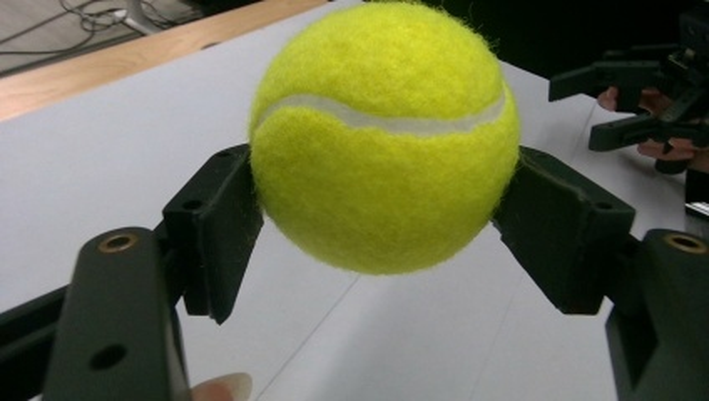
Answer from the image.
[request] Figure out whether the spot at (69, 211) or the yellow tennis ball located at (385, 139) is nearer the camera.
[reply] the yellow tennis ball located at (385, 139)
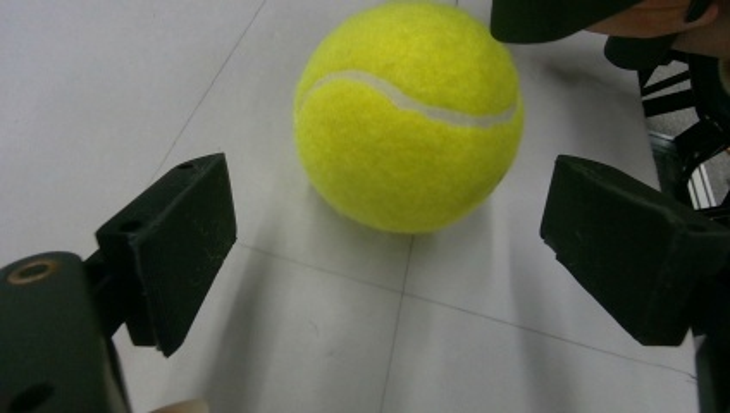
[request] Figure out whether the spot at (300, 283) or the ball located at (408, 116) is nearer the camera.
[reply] the ball located at (408, 116)
